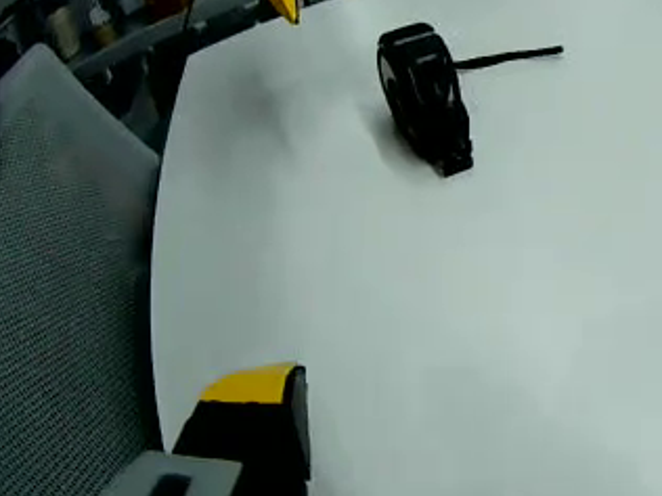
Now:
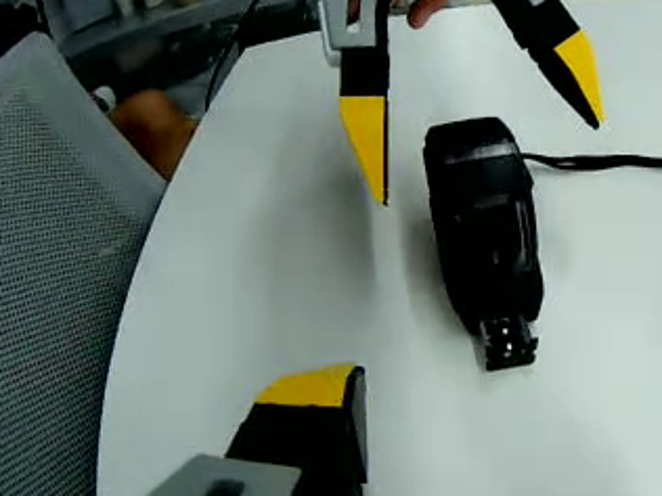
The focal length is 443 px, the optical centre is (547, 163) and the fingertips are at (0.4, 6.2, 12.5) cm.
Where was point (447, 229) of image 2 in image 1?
[401, 87]
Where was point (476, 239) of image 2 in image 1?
[423, 80]
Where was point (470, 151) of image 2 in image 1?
[410, 37]
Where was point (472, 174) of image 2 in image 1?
[412, 46]
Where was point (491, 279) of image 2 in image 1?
[434, 109]
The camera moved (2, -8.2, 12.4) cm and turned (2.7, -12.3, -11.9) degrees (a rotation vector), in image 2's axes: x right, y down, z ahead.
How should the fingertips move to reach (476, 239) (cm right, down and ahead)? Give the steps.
Match in image 1: (423, 80)
Lens distortion: small
Without the rotation = (423, 80) rotated by (-2.7, 12.3, 11.9) degrees = (538, 90)
Disparity in y = 90 - 239 = -149 px
Pixels from centre = 90 - 163 = -73 px
Depth = (focal length × move down - pixels from centre × move ahead) / disparity = (443 × (-8.2) - (-73) × 12.4) / (-149) = (-3632.6 - (-905.2)) / (-149) = -2727.4 / (-149) = 18.3 cm
Right of the camera = (x - centre x) × depth / focal length = (476 - 547) × 18.3 / 443 = -2.9 cm
Down from the camera = (y - centre y) × depth / focal length = (239 - 163) × 18.3 / 443 = 3.1 cm
Offset = (right, down, depth) - fingertips = (-2.9, 3.1, 18.3) - (0.4, 6.2, 12.5) = (-3.3, -3.1, 5.8) cm
If I closed now, would that point be between the fingertips? no
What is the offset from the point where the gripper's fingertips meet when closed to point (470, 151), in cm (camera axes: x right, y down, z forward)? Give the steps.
Match in image 1: (410, 37)
Lens distortion: too large to triangulate
Depth ≈ 18.8 cm
Right of the camera = (x - centre x) × depth / focal length = (470 - 547) × 18.8 / 443 = -3.3 cm
Down from the camera = (y - centre y) × depth / focal length = (151 - 163) × 18.8 / 443 = -0.5 cm
Offset = (right, down, depth) - fingertips = (-3.3, -0.5, 18.8) - (0.4, 6.2, 12.5) = (-3.7, -6.7, 6.3) cm
If I closed now, would that point be between the fingertips? no
